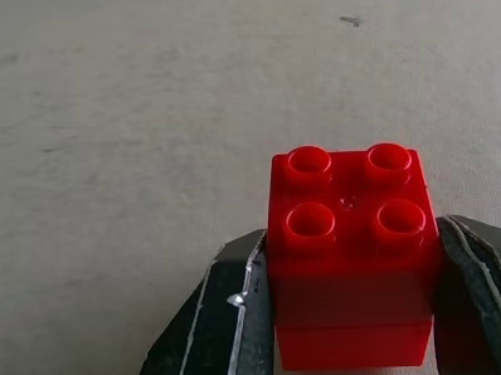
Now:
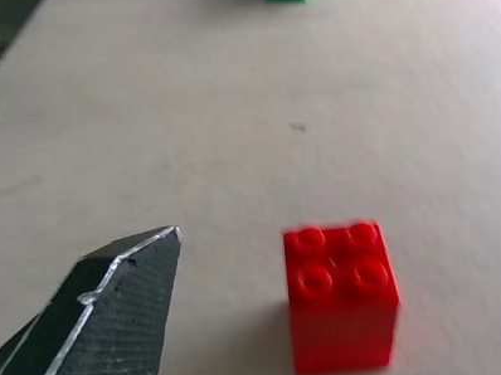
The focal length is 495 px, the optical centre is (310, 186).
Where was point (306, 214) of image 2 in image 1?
[345, 139]
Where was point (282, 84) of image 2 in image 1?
out of view
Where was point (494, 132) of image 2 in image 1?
out of view
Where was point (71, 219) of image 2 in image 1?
[44, 113]
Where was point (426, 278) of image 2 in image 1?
hidden
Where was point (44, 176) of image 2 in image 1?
[22, 54]
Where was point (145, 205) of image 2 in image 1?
[138, 104]
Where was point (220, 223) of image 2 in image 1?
[231, 139]
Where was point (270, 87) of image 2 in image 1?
out of view
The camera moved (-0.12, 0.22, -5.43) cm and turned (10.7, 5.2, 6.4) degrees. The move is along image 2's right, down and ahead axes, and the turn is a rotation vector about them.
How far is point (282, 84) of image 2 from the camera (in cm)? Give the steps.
In image 1: out of view, so can't triangulate
Depth by eye ≈ 28.0 cm
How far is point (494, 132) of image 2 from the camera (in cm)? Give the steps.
In image 1: out of view, so can't triangulate
Depth by eye ≈ 24.1 cm
